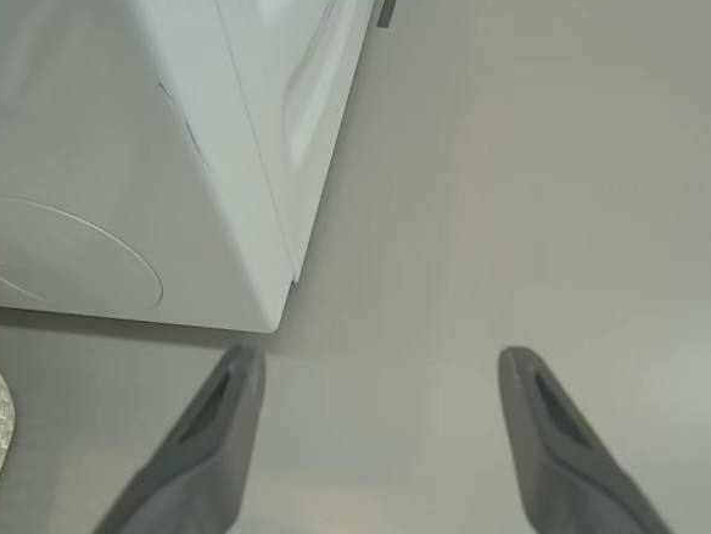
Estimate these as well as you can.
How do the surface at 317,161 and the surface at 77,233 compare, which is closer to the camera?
surface at 77,233

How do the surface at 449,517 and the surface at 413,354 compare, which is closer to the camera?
surface at 449,517

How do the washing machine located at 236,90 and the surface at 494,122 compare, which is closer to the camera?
washing machine located at 236,90

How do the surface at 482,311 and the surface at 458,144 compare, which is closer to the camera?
surface at 482,311

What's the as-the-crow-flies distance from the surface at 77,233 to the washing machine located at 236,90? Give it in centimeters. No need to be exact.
10

